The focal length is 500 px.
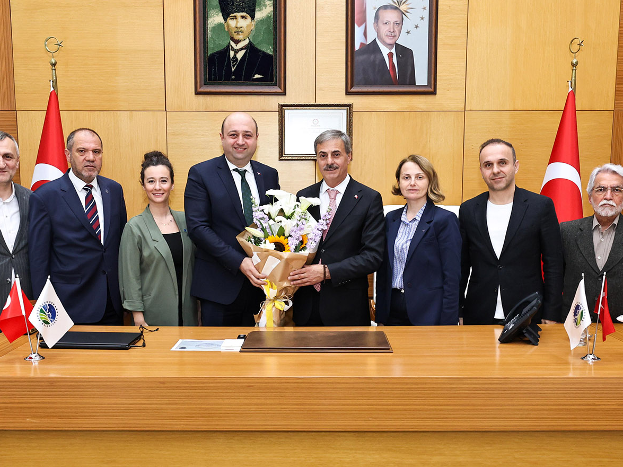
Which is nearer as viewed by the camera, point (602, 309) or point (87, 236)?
point (602, 309)

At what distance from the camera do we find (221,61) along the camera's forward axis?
12.8ft

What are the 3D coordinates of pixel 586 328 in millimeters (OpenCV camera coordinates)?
(899, 311, 1653)

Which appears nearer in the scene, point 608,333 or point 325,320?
point 608,333

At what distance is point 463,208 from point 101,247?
6.28ft

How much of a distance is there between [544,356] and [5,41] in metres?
4.28

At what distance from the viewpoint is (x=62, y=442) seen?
1501mm

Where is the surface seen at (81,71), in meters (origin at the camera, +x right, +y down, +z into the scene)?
(-1.79, -1.26, 3.91)

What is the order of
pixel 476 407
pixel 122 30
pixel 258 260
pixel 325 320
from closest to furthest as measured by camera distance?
pixel 476 407 → pixel 258 260 → pixel 325 320 → pixel 122 30

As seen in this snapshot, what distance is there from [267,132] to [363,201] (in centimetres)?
168

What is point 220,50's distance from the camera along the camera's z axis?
12.8ft

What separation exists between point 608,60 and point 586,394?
135 inches

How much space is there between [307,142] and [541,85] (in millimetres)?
1897

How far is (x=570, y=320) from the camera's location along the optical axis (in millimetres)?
1713

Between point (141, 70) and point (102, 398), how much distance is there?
309 cm

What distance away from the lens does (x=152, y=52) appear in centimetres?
389

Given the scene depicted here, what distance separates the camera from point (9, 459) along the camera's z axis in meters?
1.50

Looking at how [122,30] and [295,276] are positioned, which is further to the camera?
[122,30]

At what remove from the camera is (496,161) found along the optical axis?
8.18ft

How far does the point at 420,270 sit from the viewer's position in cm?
253

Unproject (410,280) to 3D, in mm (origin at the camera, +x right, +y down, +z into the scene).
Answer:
(499, 237, 2536)

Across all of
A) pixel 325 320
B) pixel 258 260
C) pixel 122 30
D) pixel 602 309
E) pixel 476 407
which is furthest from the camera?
pixel 122 30

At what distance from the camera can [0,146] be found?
2489 mm
